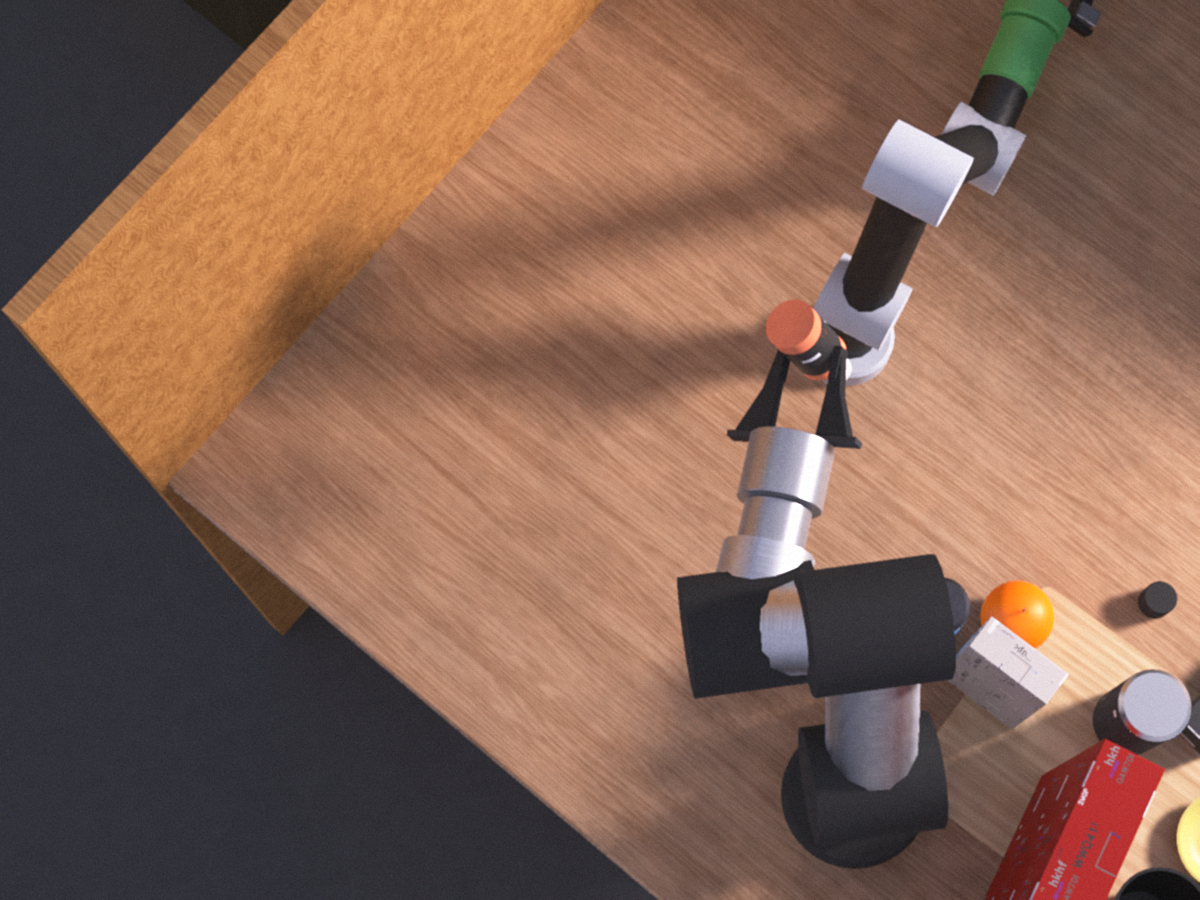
please estimate depth for the cylinder @ (1157, 600)
Tell me briefly.
Answer: The cylinder @ (1157, 600) appears at a camera distance of 7 ft.
How far is the box @ (1005, 674) from where the picture was taken? Tell me briefly.
Answer: The box @ (1005, 674) sits 7 ft from the camera.
How far is it from the box @ (1005, 674) over to the bottle @ (804, 338)? Answer in a sentence.
Answer: The actual distance between the box @ (1005, 674) and the bottle @ (804, 338) is close to 1 ft.
Depth to the bottle @ (804, 338), please. Answer in a sentence.
Answer: In this image, the depth of the bottle @ (804, 338) is roughly 6 ft.
I want to know how far the can @ (1143, 711) is from the camera. Tell me briefly.
Answer: The depth at the can @ (1143, 711) is 7 ft.
Estimate the camera's range to the spot at (925, 713). Tell me briefly.
Answer: The depth of the spot at (925, 713) is 6 ft.
